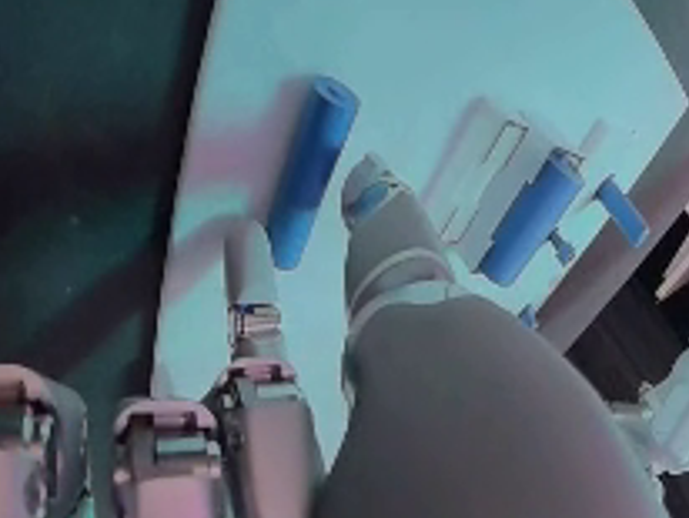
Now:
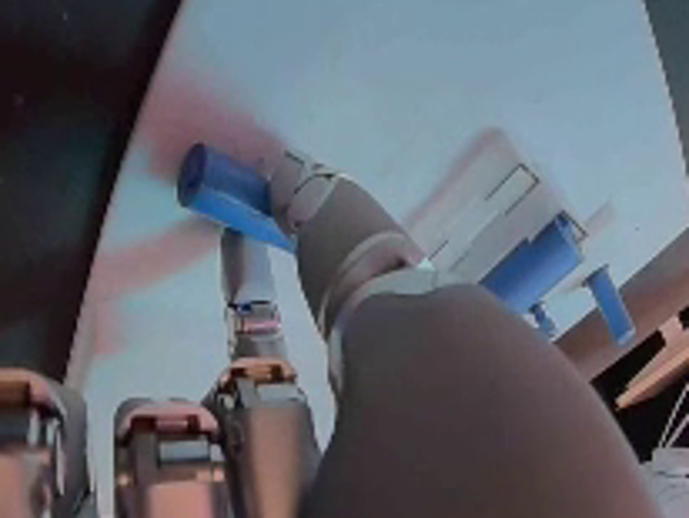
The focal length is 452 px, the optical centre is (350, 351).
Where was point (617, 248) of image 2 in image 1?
[617, 157]
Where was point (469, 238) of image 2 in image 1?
[476, 199]
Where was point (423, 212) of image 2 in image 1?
[432, 186]
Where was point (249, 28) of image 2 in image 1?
[252, 98]
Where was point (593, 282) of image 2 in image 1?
[602, 194]
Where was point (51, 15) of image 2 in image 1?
[87, 143]
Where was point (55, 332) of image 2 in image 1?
[132, 395]
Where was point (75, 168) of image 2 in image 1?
[129, 256]
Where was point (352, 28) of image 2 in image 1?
[337, 65]
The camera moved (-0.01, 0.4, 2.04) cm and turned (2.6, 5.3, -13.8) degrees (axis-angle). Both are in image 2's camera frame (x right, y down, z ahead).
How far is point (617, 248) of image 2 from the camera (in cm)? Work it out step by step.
Same point in image 1: (617, 157)
Lens distortion: too large to triangulate
Depth ≈ 27.2 cm
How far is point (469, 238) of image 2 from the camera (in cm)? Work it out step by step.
Same point in image 1: (476, 199)
Lens distortion: too large to triangulate
Depth ≈ 17.4 cm
